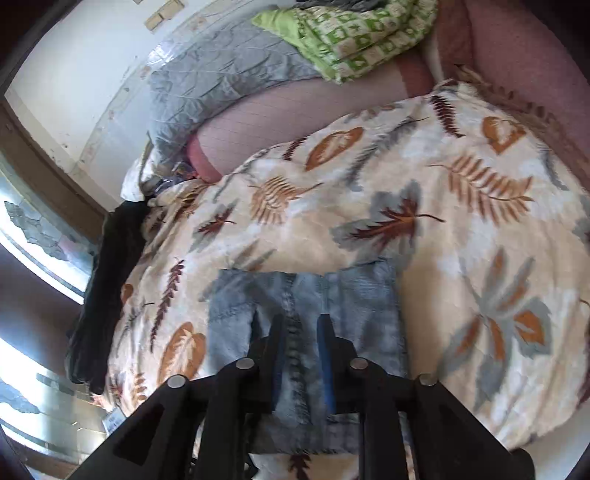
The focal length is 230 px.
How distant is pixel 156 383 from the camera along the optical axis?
31.6 centimetres

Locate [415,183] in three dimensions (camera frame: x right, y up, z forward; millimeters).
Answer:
(170, 112, 287)

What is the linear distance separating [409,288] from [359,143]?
0.32m

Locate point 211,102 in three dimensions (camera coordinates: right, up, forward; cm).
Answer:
(-24.6, 44.6, 49.3)

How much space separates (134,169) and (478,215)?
1038 mm

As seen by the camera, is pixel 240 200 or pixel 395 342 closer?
pixel 395 342

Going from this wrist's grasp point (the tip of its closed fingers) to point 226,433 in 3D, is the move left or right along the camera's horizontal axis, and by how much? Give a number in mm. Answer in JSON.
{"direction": "left", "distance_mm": 21}

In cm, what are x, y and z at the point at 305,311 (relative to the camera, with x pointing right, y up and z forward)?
(0.6, -5.2, 23.0)

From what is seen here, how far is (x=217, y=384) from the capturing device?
0.214ft

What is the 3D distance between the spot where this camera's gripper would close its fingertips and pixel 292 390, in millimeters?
101

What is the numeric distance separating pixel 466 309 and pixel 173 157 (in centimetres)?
85.5

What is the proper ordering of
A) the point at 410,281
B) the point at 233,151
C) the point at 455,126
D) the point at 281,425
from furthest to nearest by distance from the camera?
the point at 233,151, the point at 455,126, the point at 410,281, the point at 281,425

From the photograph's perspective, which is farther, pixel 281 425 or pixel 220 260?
pixel 220 260

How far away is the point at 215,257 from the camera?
0.42 metres

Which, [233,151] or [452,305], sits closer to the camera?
[452,305]

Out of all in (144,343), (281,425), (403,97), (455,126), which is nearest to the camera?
(281,425)

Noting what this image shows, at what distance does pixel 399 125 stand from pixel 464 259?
0.32m

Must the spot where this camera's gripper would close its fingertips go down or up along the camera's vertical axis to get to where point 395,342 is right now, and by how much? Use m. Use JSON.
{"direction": "down", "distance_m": 0.037}

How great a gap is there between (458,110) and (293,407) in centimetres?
60.4

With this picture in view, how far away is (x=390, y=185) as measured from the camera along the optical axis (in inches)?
12.14

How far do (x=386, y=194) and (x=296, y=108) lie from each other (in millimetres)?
393

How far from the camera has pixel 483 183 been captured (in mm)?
231

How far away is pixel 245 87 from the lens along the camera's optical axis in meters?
0.47

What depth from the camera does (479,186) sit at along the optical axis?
234mm

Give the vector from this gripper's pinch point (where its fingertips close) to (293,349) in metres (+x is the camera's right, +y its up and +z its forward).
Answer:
(-0.006, -0.051, 0.081)

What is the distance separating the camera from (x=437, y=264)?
0.22m

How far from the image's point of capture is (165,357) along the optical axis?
1.118ft
